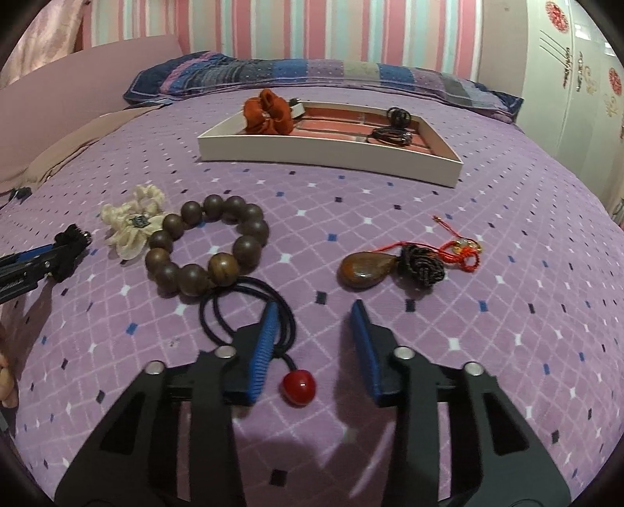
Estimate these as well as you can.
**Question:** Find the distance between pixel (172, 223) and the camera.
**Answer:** Depth: 6.4 in.

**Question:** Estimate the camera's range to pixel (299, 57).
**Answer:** Maybe 50.8 in.

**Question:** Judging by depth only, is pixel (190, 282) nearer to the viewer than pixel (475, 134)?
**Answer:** yes

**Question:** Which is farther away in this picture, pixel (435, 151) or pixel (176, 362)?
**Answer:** The farther one is pixel (435, 151).

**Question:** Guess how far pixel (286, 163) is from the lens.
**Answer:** I'd say 10.7 in.

